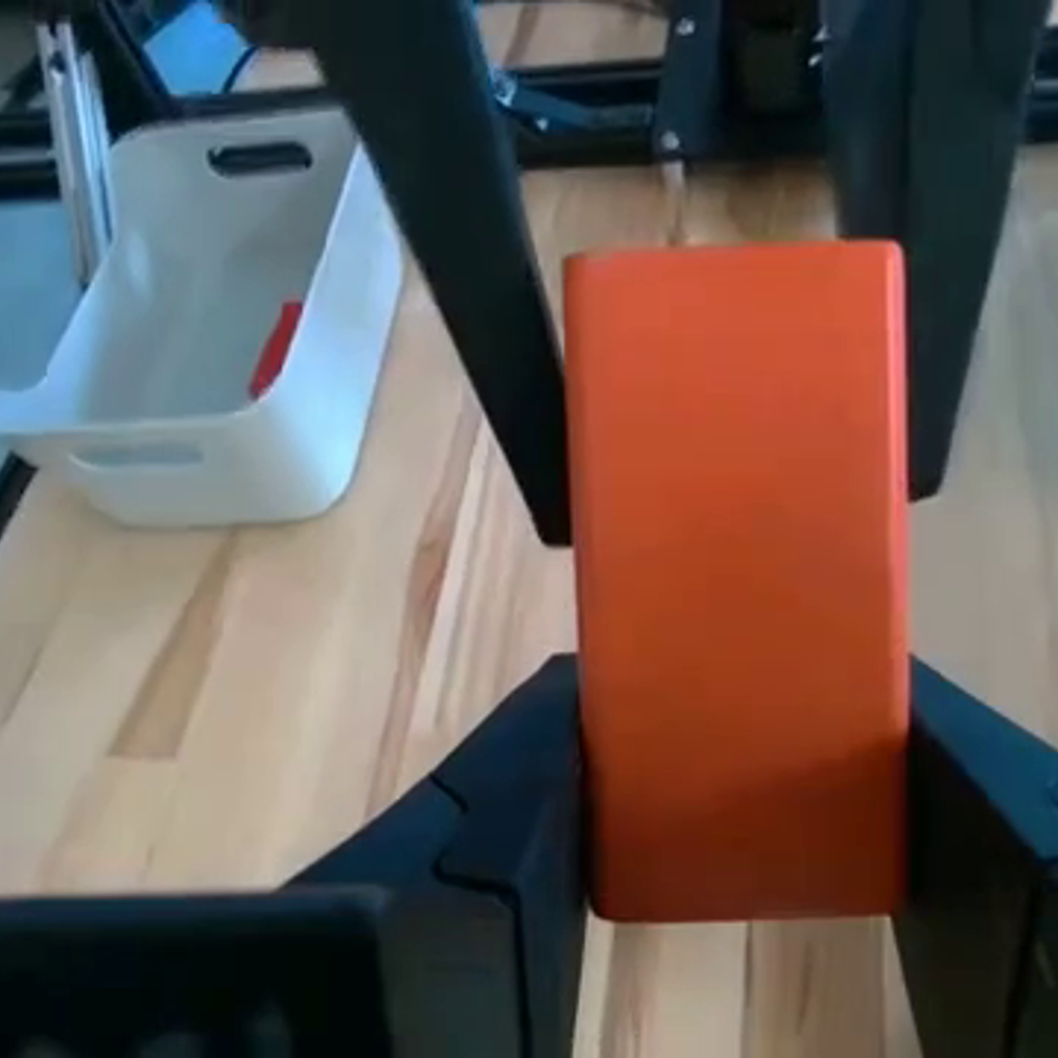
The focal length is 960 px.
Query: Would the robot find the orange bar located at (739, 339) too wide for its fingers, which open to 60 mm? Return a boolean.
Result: False
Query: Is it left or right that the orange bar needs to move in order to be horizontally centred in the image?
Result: left
